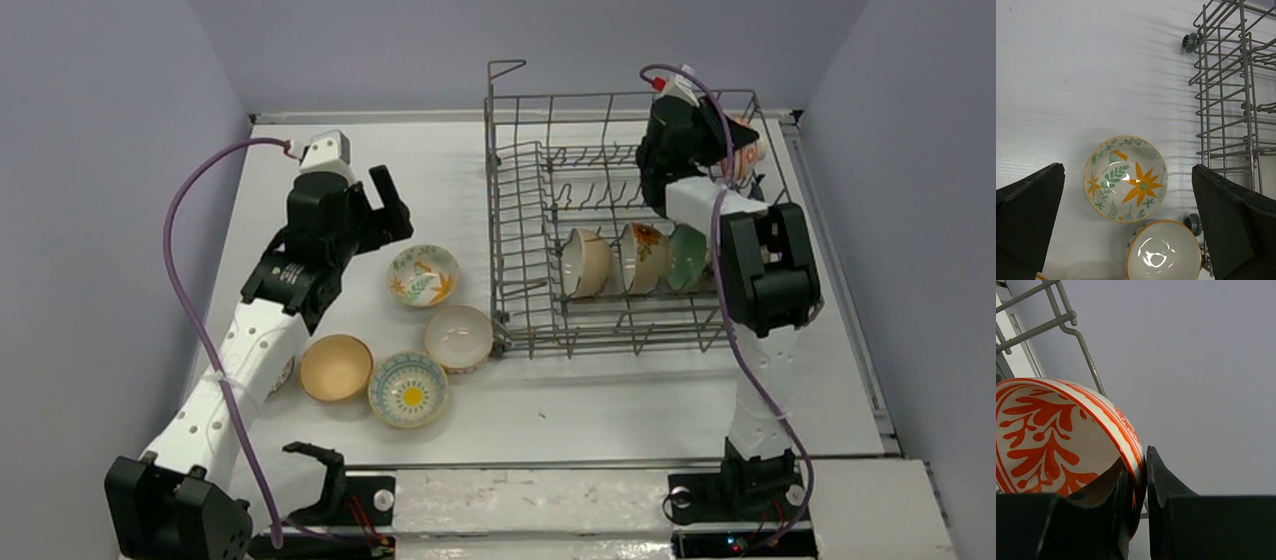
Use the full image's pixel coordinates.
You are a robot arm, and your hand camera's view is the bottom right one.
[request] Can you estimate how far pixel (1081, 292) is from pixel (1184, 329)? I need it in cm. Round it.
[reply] 17 cm
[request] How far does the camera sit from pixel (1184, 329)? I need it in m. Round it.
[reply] 0.33 m
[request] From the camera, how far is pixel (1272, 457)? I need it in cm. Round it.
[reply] 35 cm
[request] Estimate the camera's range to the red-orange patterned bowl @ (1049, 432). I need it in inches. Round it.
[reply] 7 in
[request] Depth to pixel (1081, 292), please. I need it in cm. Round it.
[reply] 35 cm
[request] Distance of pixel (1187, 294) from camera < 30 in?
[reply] yes
